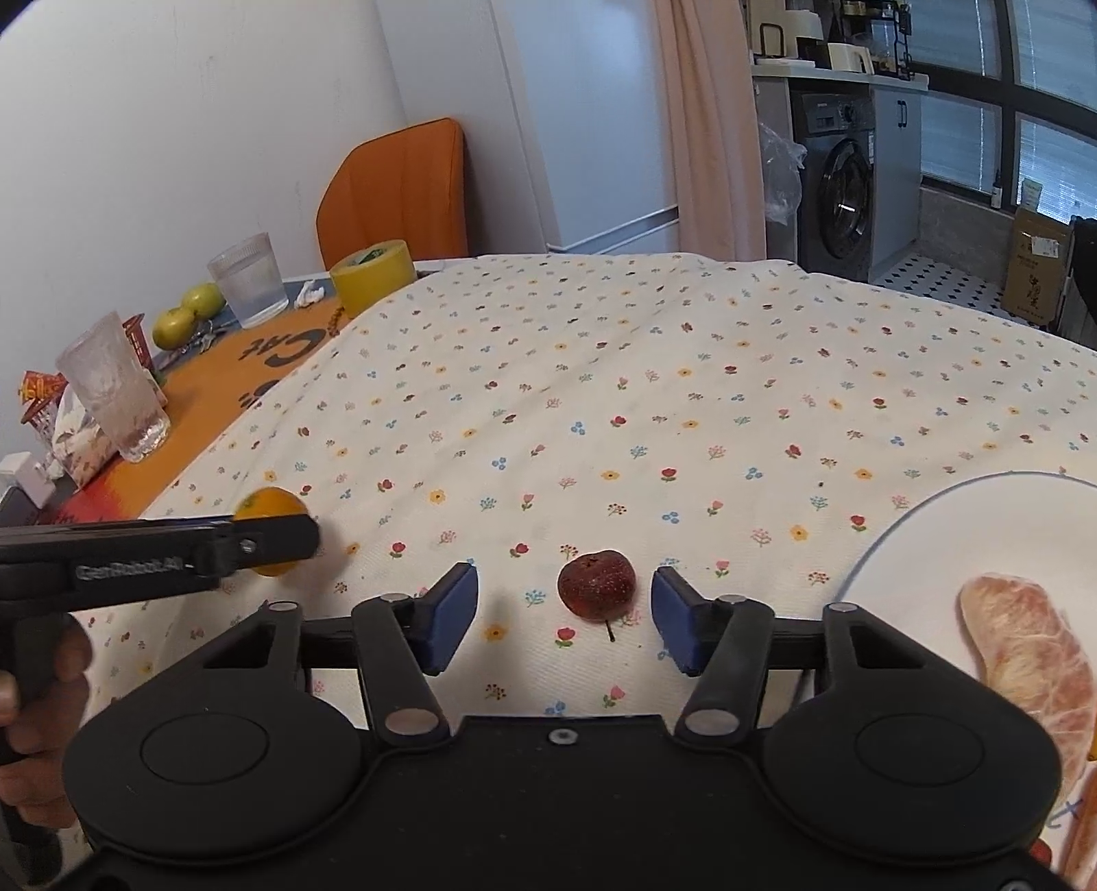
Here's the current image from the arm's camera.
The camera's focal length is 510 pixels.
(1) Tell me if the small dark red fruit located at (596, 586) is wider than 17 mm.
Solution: Yes.
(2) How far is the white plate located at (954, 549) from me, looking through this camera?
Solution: 130 mm.
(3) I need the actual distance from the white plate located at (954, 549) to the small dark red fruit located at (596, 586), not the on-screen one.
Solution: 124 mm.
